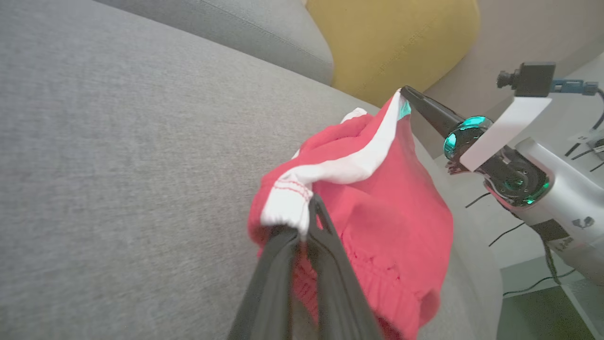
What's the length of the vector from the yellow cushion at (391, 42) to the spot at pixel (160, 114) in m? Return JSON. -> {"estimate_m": 0.638}
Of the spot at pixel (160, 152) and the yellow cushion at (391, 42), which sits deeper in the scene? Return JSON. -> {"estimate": "yellow cushion at (391, 42)"}
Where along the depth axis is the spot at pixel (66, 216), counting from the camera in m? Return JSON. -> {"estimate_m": 0.086}
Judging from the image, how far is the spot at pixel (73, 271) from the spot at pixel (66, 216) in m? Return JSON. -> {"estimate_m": 0.022}
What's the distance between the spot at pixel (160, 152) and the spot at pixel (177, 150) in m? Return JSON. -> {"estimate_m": 0.009}
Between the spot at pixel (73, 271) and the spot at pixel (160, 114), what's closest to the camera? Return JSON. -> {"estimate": "spot at pixel (73, 271)"}
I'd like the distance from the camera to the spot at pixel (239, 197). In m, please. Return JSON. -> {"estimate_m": 0.140}
